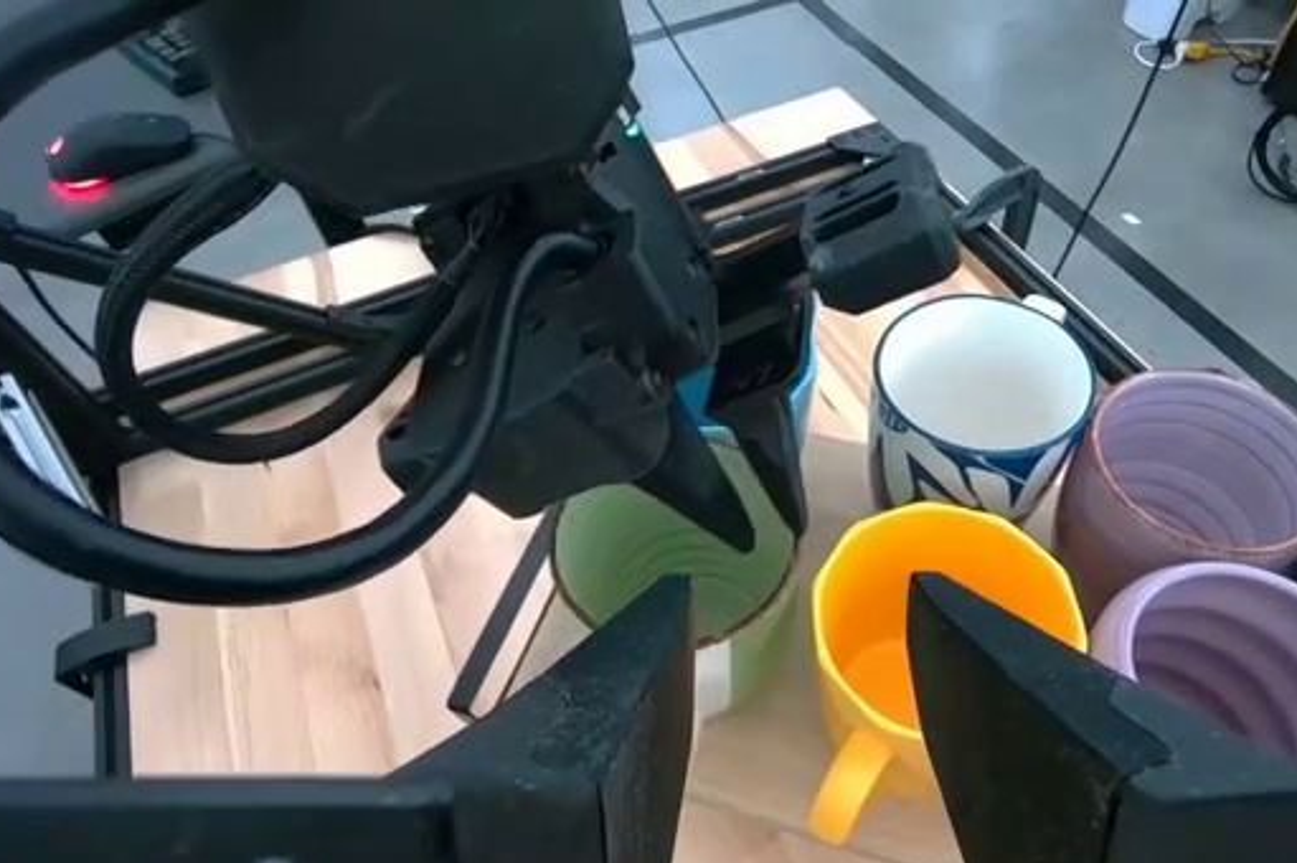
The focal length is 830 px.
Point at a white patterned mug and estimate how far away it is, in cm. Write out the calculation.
Position in the image: (980, 407)
Opposite edges: (873, 397), (1089, 413)
Size in pixels = sqrt((1089 - 873)**2 + (413 - 397)**2) = 217 px
True size ~ 8.0 cm
Distance from the camera = focal length * true size / size in pixels = 830 * 8.0 / 217 = 30.6 cm
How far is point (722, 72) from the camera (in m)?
2.671
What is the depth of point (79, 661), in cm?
53.4
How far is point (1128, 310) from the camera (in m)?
1.896
